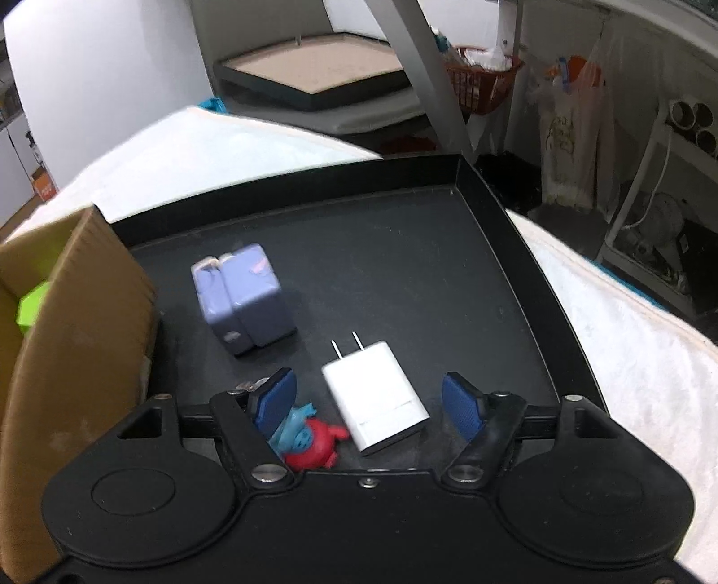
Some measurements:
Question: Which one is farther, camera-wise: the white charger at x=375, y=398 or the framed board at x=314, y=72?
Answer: The framed board

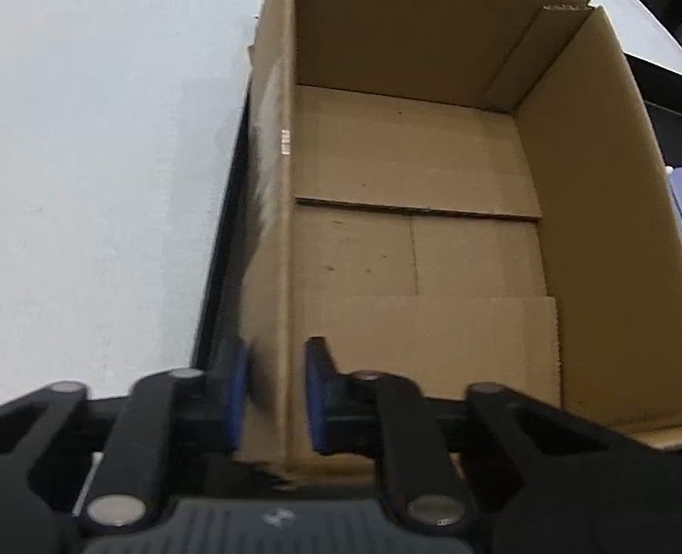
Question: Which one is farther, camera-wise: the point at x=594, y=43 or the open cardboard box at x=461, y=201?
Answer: The open cardboard box at x=461, y=201

